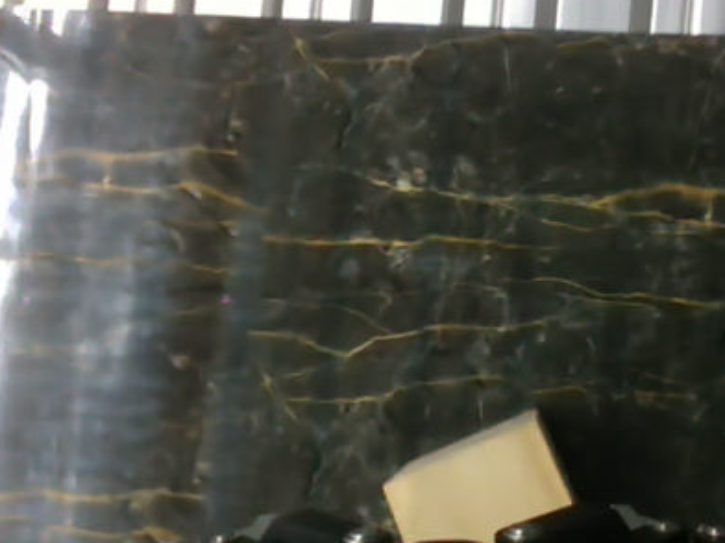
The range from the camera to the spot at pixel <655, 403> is 32.3 cm.
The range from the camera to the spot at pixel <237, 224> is 36.5 cm.
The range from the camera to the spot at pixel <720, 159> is 32.7 cm.
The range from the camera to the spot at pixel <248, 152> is 36.7 cm.
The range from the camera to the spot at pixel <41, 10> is 39.2 cm.
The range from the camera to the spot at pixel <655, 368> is 32.4 cm.
